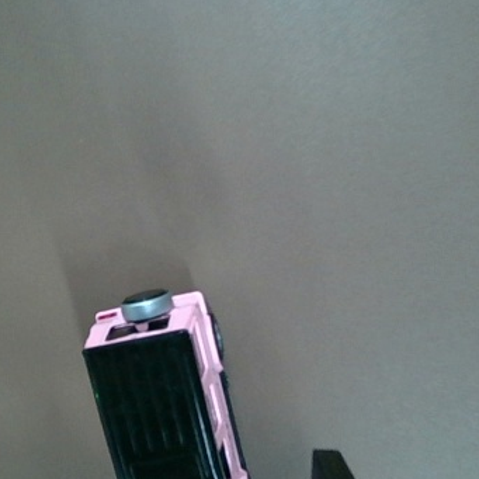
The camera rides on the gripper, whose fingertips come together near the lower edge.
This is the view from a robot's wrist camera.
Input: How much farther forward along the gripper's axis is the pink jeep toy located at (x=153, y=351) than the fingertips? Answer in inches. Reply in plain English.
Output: 1.2 inches or so.
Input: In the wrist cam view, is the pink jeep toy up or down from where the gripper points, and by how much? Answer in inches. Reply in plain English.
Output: A correction of 1.0 inches up.
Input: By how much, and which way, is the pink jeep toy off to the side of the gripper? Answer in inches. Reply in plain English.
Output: About 0.1 inches left, I think.
